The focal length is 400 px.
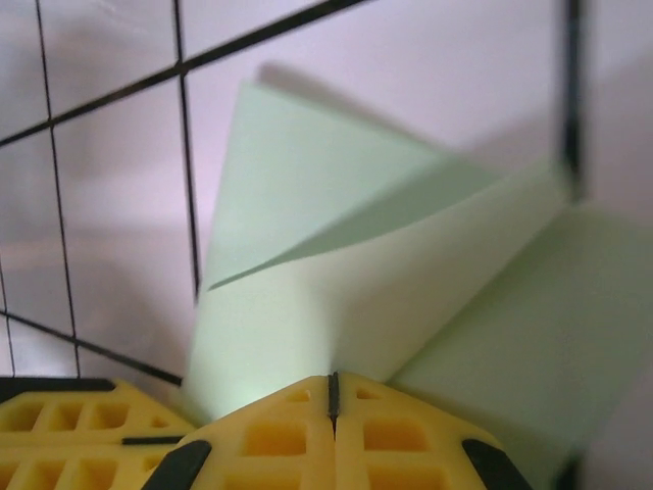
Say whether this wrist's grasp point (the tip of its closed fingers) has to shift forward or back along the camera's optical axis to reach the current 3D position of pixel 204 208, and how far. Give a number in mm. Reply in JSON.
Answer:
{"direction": "forward", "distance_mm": 27}

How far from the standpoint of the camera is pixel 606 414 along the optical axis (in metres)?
0.064

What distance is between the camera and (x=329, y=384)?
84 mm

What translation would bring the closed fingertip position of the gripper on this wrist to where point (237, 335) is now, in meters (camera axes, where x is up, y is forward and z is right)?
(0.009, 0.024, -0.028)

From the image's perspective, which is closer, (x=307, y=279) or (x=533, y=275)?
(x=533, y=275)

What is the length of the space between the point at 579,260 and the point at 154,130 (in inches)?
4.88

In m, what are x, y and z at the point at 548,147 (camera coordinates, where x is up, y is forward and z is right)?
(0.017, 0.065, 0.036)

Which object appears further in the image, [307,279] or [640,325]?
[307,279]

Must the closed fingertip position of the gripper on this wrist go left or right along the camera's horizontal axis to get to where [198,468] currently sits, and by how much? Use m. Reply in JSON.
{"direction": "left", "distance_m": 0.020}

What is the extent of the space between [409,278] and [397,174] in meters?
0.021

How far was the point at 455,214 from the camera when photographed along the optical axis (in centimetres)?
7.5

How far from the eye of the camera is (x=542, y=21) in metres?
0.064

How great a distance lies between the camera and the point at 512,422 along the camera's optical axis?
0.240 feet

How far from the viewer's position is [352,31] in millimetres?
84

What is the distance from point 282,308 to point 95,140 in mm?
109

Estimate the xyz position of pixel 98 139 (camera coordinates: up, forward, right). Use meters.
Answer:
(0.042, 0.153, -0.087)

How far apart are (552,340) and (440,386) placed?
0.024 metres

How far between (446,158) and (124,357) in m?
0.146

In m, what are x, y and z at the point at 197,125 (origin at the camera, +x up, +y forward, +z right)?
(0.036, 0.117, -0.038)

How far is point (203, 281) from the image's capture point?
124 mm

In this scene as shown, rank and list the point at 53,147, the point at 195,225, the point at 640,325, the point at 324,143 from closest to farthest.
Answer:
the point at 640,325, the point at 324,143, the point at 195,225, the point at 53,147

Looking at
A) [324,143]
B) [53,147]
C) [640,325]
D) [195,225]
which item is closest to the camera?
[640,325]

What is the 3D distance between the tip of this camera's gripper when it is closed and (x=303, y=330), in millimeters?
18

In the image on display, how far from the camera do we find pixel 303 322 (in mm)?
101

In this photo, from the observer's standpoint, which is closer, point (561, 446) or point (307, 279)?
point (561, 446)

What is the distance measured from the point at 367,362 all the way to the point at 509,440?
0.031 meters

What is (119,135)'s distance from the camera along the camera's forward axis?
14.4cm
